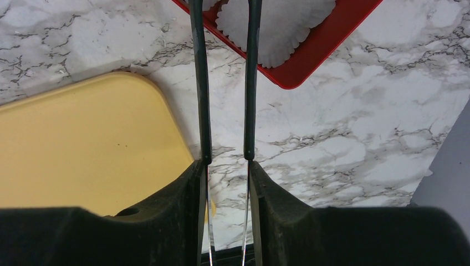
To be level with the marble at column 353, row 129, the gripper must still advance 10.7 cm.
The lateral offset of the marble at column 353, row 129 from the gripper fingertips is 14.5 cm to the right.
